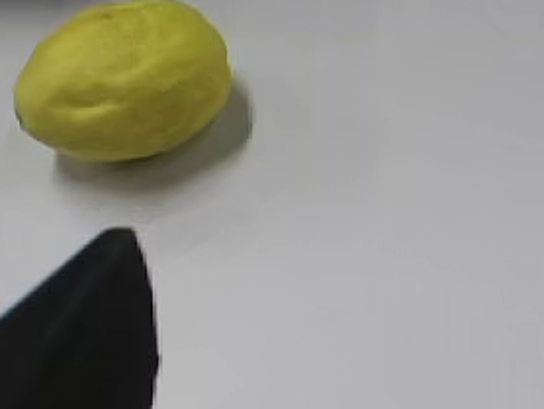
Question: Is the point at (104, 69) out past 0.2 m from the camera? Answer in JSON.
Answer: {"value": true}

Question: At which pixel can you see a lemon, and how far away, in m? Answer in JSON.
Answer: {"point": [126, 77], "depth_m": 0.368}

